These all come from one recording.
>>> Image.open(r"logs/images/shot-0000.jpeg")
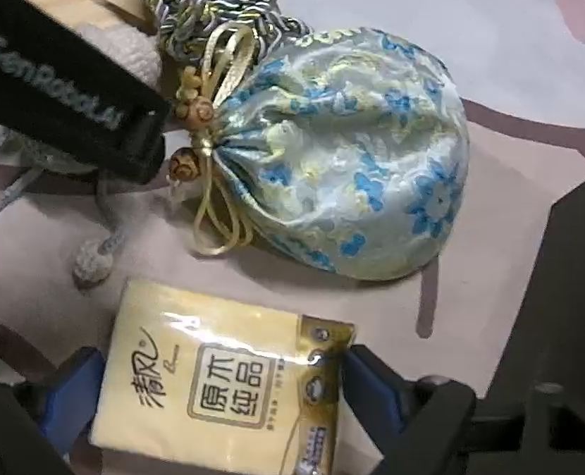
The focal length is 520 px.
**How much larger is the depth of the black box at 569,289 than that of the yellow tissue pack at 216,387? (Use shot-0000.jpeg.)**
Roughly 1.4 inches.

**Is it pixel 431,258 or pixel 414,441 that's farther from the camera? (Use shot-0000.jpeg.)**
Pixel 431,258 is further away.

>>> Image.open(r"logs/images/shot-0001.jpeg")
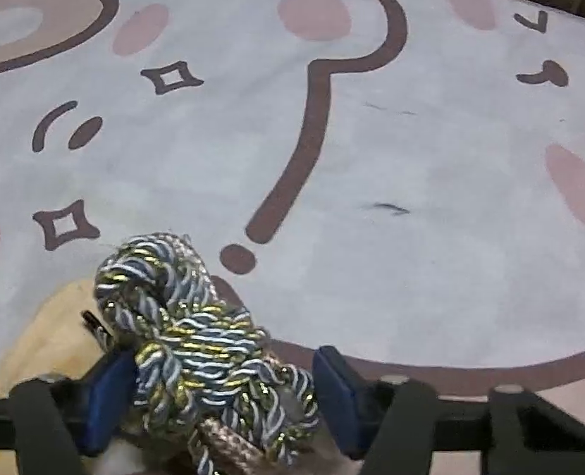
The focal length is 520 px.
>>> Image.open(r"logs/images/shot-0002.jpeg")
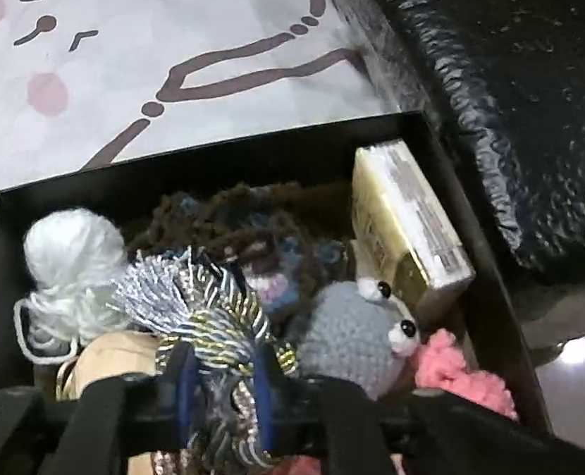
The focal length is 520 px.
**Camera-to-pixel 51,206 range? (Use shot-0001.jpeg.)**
About 9.1 inches.

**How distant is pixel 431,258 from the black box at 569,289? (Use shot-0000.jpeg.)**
That's roughly 2.2 inches.

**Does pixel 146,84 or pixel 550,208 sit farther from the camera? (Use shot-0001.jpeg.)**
I think pixel 146,84.

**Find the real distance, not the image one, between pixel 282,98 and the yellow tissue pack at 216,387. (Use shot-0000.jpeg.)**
Straight line: 3.5 inches.

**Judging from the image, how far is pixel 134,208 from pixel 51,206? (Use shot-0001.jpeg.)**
Roughly 1.7 inches in a straight line.

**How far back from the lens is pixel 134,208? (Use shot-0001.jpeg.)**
It's roughly 9.0 inches from the lens.

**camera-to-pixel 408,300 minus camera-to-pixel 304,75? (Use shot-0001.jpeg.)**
About -2.4 inches.

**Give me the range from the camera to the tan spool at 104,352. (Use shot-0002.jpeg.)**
It's about 7.3 inches away.

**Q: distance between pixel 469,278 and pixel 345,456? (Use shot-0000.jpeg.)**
About 3.3 inches.

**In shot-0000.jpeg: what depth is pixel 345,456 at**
I'd say 6.5 inches.

